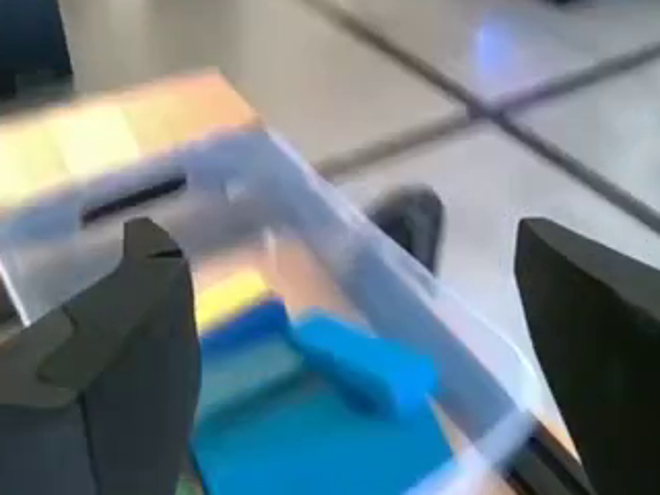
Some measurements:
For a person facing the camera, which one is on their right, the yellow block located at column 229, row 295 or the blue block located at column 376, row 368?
the yellow block
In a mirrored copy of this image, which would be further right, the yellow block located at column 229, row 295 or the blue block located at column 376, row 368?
the yellow block
